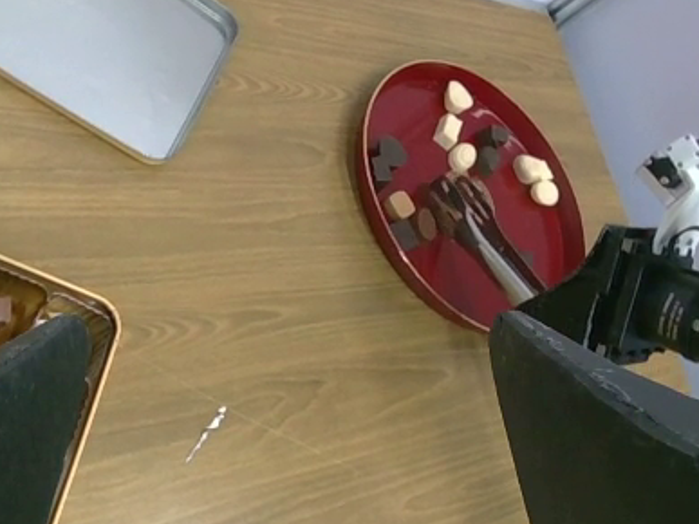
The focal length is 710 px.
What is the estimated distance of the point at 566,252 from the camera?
2.586ft

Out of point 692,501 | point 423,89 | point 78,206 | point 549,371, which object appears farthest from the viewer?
point 423,89

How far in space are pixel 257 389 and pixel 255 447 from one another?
0.136 ft

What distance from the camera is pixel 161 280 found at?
502 millimetres

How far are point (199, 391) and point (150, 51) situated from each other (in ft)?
0.920

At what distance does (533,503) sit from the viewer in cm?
13.0

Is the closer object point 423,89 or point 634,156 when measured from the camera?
point 423,89

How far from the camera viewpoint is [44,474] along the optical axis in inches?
4.79

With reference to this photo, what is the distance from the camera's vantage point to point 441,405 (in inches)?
24.43

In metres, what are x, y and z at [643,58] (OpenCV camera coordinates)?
(0.387, -0.269, 0.953)

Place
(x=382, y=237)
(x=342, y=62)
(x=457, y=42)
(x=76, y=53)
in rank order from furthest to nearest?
(x=457, y=42) > (x=342, y=62) > (x=382, y=237) > (x=76, y=53)

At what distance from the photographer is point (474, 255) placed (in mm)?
703

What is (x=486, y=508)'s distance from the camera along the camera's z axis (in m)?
0.610

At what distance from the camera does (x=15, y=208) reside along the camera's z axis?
1.493ft

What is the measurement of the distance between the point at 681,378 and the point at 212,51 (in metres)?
0.661

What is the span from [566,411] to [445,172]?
2.051 ft

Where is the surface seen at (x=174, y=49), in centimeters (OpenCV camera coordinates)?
(-14.8, -17.9, 58.1)

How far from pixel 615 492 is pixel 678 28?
0.961m

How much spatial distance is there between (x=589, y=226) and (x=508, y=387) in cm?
76.4

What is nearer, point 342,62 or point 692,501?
point 692,501

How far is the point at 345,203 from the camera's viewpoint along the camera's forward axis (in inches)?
25.05

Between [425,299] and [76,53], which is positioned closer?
[76,53]

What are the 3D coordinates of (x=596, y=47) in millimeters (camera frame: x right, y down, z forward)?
(342, -298, 1001)
